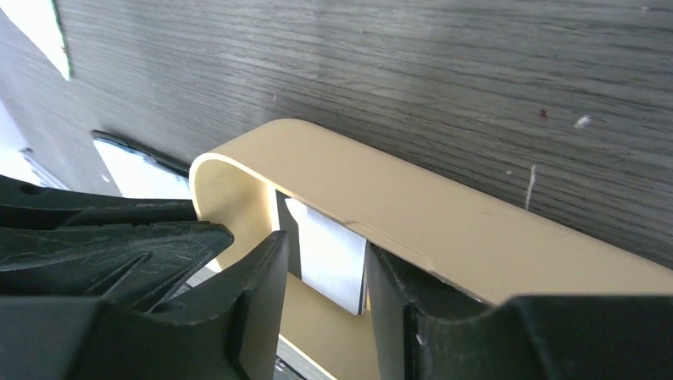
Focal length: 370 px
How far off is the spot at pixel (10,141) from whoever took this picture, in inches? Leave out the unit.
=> 25.0
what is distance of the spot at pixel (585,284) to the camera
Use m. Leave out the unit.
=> 0.090
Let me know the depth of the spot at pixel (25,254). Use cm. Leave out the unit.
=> 12.8
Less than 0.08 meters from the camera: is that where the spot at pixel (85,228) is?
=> No.
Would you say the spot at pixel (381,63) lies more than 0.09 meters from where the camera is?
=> Yes.
